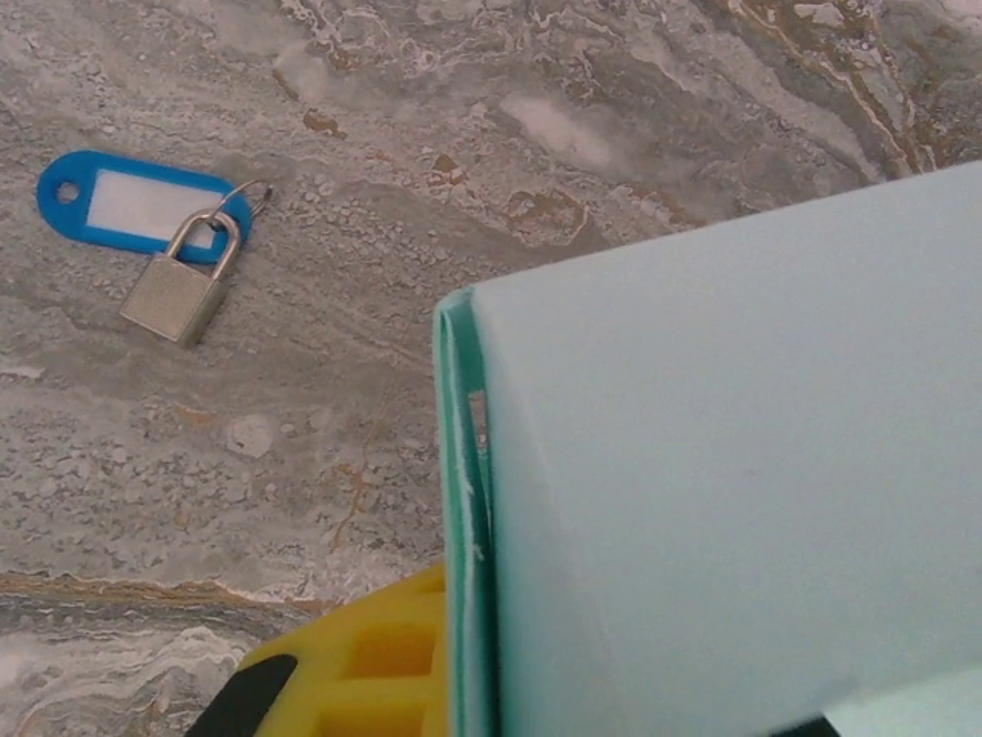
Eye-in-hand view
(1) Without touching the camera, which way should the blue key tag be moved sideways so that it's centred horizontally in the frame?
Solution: right
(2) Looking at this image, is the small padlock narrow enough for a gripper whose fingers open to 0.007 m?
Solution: no
